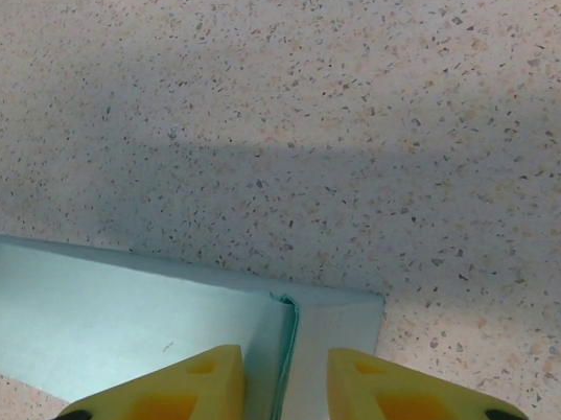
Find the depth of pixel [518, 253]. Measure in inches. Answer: 6.5 in
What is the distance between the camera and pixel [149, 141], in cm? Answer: 26.1 cm
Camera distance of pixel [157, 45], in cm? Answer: 27.5 cm
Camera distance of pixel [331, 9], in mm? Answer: 223 mm
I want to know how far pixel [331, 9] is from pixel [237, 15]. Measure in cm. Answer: 6.1 cm
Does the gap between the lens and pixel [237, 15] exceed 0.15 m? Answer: yes
